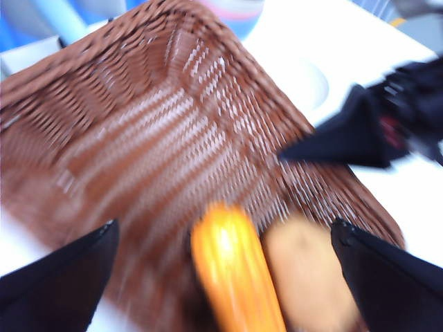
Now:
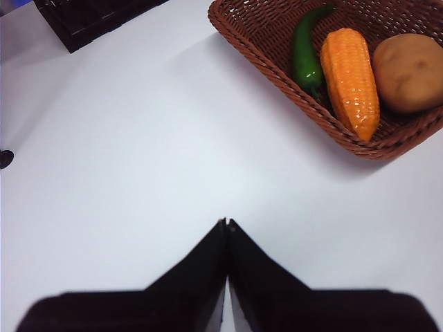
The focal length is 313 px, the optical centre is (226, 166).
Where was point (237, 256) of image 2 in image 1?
on the gripper
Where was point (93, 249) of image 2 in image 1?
out of view
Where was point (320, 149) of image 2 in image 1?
out of view
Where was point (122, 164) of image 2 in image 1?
out of view
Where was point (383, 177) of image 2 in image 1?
out of view
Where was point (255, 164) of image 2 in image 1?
out of view
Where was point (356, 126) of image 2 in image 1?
out of view
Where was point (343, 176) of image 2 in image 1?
out of view
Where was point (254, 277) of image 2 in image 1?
on the gripper
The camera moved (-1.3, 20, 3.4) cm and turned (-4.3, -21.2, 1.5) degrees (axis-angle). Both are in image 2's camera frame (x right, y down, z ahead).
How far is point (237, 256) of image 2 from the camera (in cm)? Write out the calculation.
Match in image 1: it moves with the camera, so can't triangulate
Depth by eye ≈ 9.6 cm
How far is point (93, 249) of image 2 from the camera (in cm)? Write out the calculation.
Match in image 1: out of view, so can't triangulate
Depth by eye ≈ 34.1 cm
